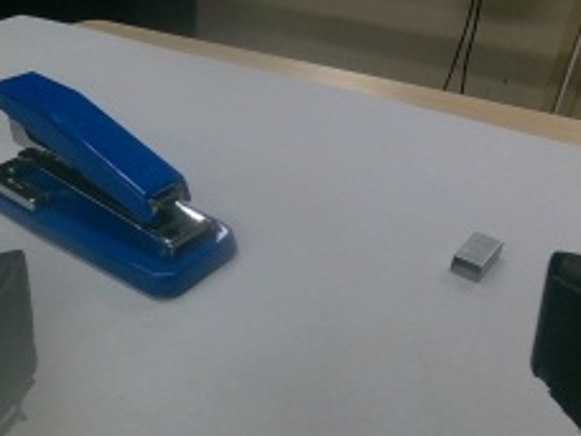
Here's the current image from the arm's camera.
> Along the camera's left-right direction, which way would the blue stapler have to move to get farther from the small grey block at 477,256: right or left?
left
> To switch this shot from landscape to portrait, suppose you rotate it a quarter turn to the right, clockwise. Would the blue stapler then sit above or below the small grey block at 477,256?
above
